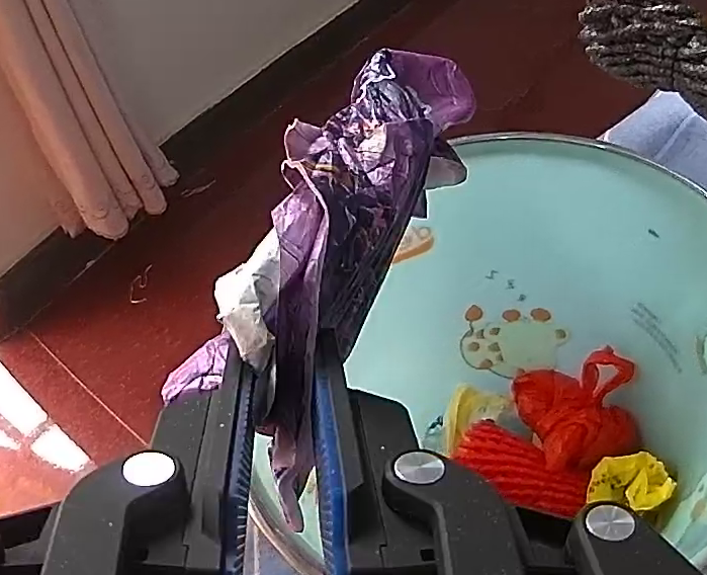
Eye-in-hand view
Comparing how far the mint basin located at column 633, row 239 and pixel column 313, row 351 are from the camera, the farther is the mint basin located at column 633, row 239.
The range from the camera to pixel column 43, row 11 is 0.741 m.
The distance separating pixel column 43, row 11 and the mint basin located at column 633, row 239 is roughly 0.818 m.
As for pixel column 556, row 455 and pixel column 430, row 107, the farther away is pixel column 556, row 455.
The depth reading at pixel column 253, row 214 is 1.212 m.
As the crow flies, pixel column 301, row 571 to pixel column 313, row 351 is 0.097 m.
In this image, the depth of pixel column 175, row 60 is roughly 1.140 m.
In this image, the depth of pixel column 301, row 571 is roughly 0.174 m.
